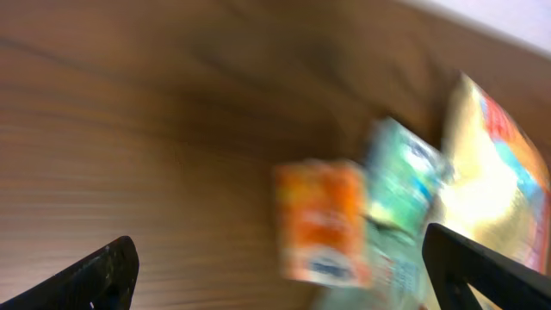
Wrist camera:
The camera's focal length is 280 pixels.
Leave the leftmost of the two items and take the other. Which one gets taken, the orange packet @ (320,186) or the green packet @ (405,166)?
the green packet
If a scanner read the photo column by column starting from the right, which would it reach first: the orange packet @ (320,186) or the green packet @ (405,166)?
the green packet
